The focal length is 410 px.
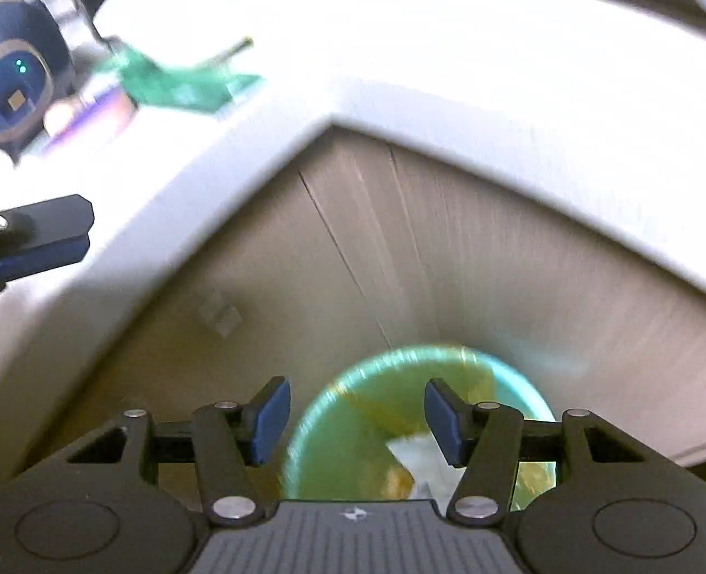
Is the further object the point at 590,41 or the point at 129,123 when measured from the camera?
the point at 129,123

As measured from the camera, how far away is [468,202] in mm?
265

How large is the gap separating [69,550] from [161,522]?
0.051ft

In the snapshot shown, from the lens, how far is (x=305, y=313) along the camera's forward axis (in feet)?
1.290

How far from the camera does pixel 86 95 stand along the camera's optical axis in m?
0.413

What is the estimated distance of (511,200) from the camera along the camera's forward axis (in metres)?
0.232

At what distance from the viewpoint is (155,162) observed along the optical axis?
0.771 ft

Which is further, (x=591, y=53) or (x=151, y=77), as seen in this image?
(x=151, y=77)

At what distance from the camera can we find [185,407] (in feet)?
1.079

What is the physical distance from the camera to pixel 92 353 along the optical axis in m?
0.222

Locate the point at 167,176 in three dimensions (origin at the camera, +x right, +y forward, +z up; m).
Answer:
(-0.110, 0.218, 0.065)

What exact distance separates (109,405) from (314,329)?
0.717 feet

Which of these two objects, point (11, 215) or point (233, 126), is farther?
point (233, 126)

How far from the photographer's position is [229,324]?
324 millimetres

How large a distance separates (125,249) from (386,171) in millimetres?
196

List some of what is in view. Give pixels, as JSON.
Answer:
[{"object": "green bin", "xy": [345, 429]}]

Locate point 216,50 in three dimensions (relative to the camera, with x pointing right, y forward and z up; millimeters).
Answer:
(-103, 258, 177)

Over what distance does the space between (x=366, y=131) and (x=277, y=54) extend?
0.095 meters
